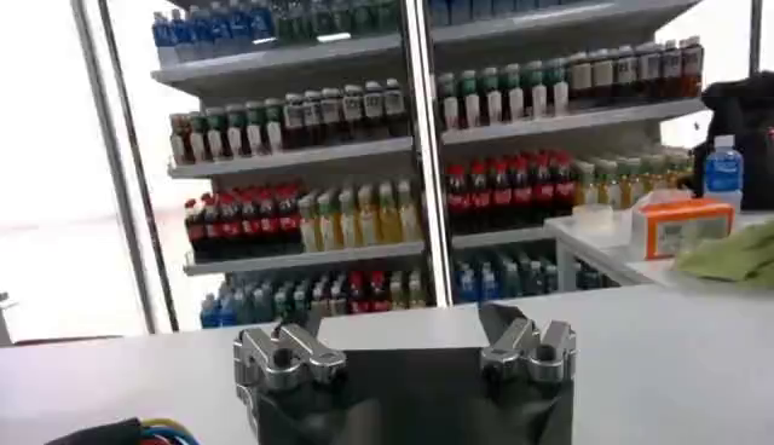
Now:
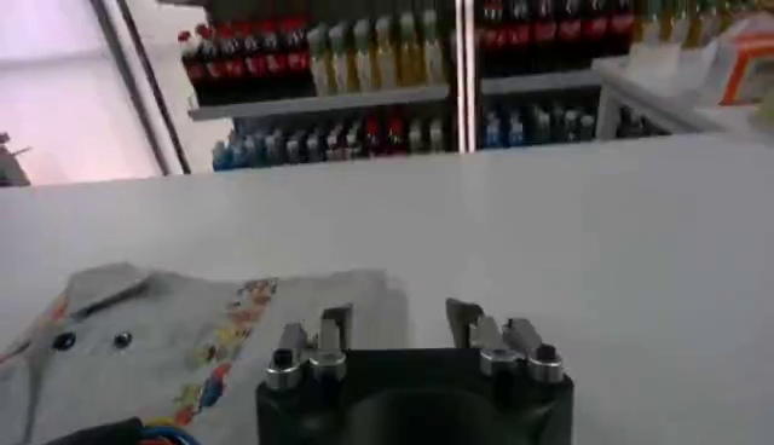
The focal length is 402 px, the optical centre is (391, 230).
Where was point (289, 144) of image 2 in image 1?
[277, 296]
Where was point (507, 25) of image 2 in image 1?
[470, 192]
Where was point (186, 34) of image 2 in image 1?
[193, 201]
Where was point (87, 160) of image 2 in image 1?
[74, 312]
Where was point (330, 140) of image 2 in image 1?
[316, 292]
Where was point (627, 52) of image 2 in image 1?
[571, 213]
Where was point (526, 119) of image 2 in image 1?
[496, 268]
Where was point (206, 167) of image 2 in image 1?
[192, 318]
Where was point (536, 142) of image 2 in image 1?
[506, 293]
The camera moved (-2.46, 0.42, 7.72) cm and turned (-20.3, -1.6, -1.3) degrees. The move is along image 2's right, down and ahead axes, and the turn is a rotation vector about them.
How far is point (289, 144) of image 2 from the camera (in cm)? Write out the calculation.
In image 1: (277, 296)
Lens distortion: small
With the camera's turn undone = (277, 296) rotated by (20.3, 1.6, 1.3) degrees = (289, 150)
Parallax in y = 150 - 144 = 6 px, too small to triangulate
Estimated depth: about 142.8 cm
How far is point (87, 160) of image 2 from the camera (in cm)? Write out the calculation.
In image 1: (74, 312)
Lens distortion: small
With the camera's turn undone = (74, 312) rotated by (20.3, 1.6, 1.3) degrees = (93, 161)
Parallax in x = 93 - 87 = 6 px, too small to triangulate
Estimated depth: about 228.0 cm
